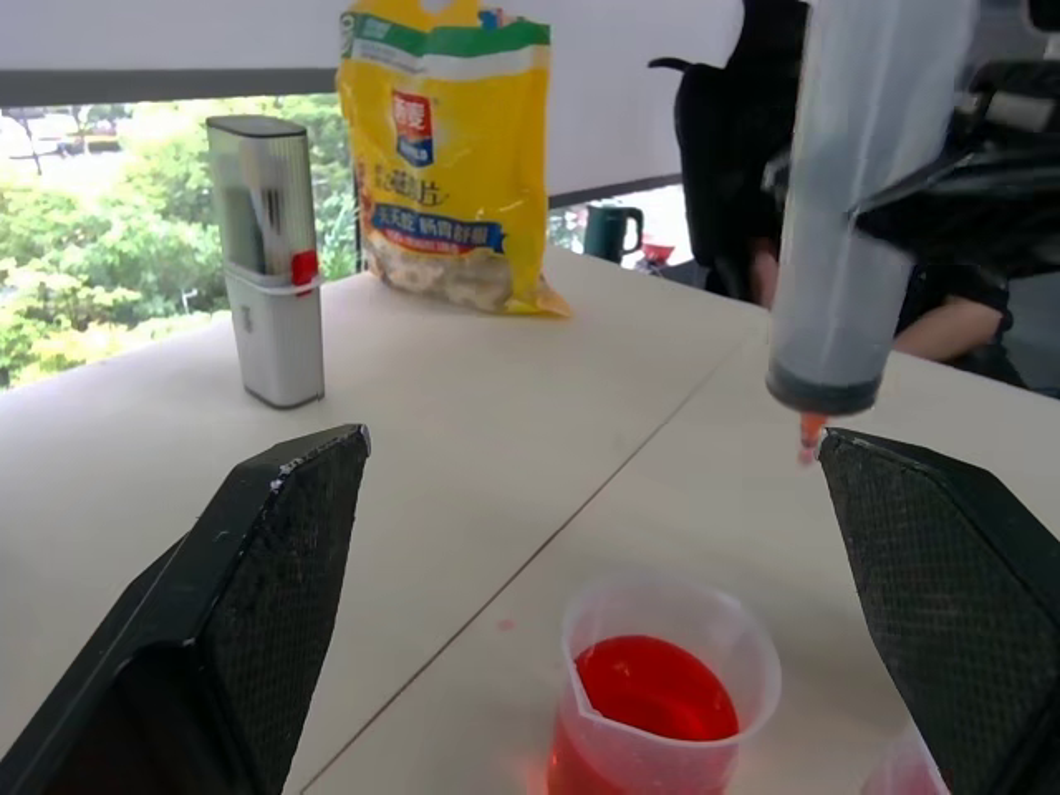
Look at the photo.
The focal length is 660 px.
What's the physical length of the grey upright tube in millimeters?
198 mm
The yellow bag and the grey upright tube: distance in millimeters?
215 mm
Width of the grey upright tube please. (in millimeters)
66 mm
